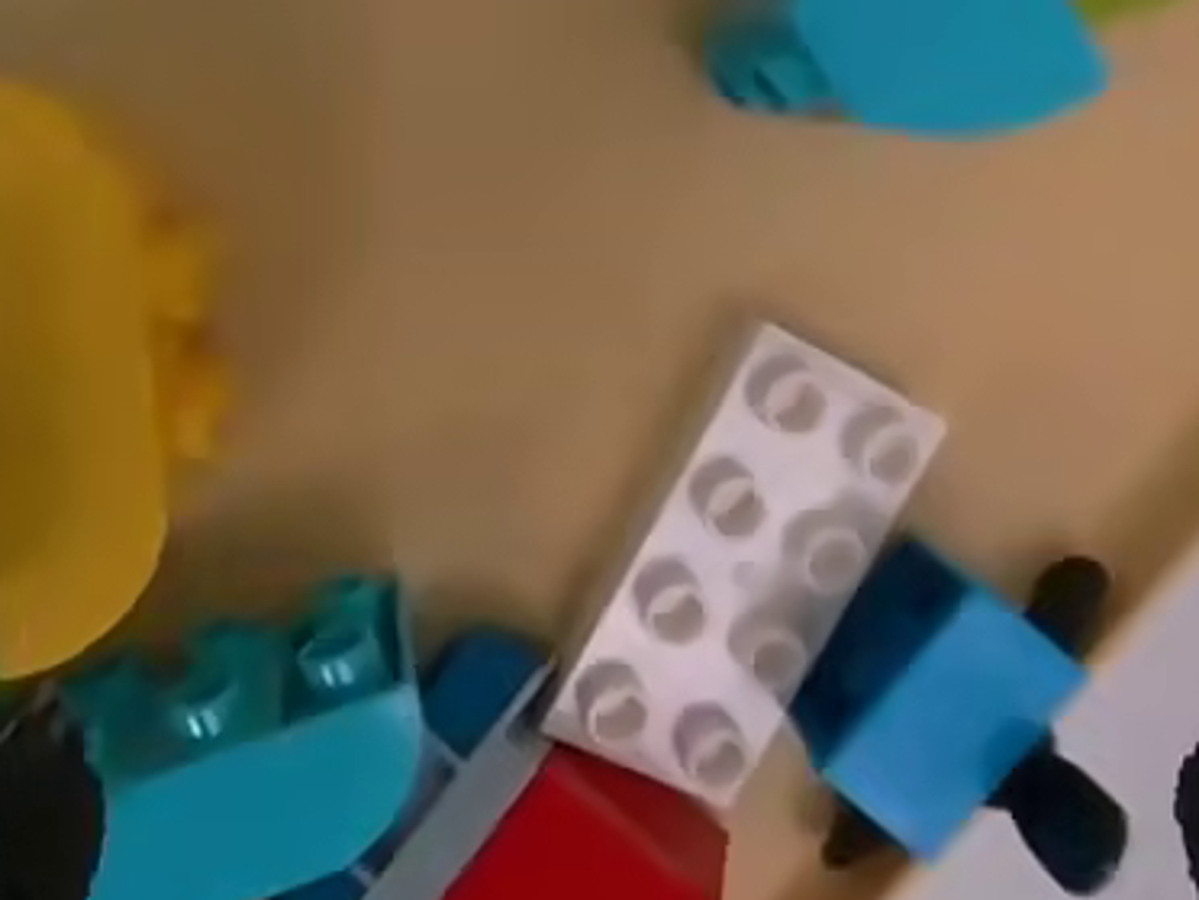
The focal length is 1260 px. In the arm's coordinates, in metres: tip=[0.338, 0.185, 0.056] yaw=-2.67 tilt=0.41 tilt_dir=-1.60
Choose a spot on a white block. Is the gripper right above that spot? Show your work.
White block: pixel (742, 562)
Going straight down, the gripper lands at: (513, 506)
Error right in the image ≈ 0.031 m
Error up in the image ≈ -0.008 m
Image right, in the arm's axes = (cos(yaw), sin(yaw)) = (cos(-2.67), sin(-2.67)) = (-0.891, -0.454)
Image up, in the arm's axes = (-sin(yaw), cos(yaw)) = (0.454, -0.891)
Move = error right × image right + error up × image up = 0.031 × (-0.891, -0.454) + (-0.008) × (0.454, -0.891) = (-0.031, -0.007) m
Goal = tip + move = (0.338, 0.185) + (-0.031, -0.007) = (0.307, 0.178) m
Distance to move = √((-0.031)² + (-0.007)²) = 0.032 m
Lined up (within 0.02 m)? 0.032 ≥ 0.02, so no
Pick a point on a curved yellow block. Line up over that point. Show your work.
Curved yellow block: pixel (56, 366)
Going straight down, the gripper lands at: (513, 506)
Error right in the image ≈ -0.051 m
Error up in the image ≈ 0.026 m
Image right, in the arm's axes = (cos(yaw), sin(yaw)) = (cos(-2.67), sin(-2.67)) = (-0.891, -0.454)
Image up, in the arm's axes = (-sin(yaw), cos(yaw)) = (0.454, -0.891)
Move = error right × image right + error up × image up = -0.051 × (-0.891, -0.454) + 0.026 × (0.454, -0.891) = (0.057, 0.000) m
Goal = tip + move = (0.338, 0.185) + (0.057, 0.000) = (0.395, 0.185) m
Distance to move = √(0.057² + 0.000²) = 0.057 m
Lined up already (within 0.02 m)? 0.057 ≥ 0.02, so no
